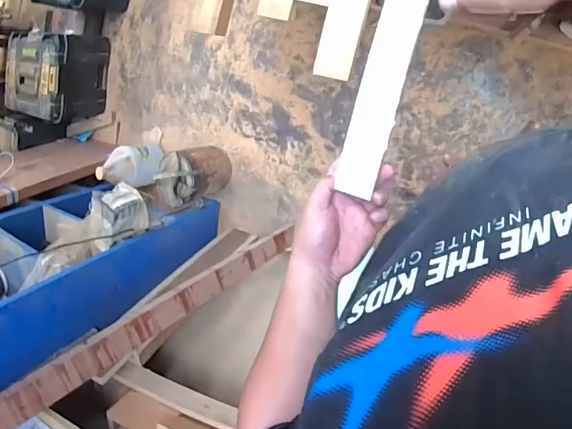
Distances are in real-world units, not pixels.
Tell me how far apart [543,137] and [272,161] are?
1263 millimetres

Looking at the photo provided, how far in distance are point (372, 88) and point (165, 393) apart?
0.825 m

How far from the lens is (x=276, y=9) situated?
495 mm

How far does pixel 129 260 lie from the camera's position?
1.247m

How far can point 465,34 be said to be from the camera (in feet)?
4.013

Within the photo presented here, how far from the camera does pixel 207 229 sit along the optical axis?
5.175 ft

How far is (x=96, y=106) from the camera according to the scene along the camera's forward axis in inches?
72.93

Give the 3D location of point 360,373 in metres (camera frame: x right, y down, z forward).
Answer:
(0.037, 0.090, 0.254)

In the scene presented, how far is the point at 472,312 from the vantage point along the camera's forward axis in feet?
0.793

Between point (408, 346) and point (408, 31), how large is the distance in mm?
332

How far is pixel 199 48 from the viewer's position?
5.224ft

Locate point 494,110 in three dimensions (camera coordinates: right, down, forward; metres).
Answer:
(0.595, -0.301, 1.244)

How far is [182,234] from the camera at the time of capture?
1.441 meters

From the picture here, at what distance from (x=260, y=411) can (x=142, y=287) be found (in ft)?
2.983

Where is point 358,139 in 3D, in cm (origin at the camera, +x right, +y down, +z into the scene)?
(7.6, -8.0, 49.5)

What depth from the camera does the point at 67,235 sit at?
1119mm
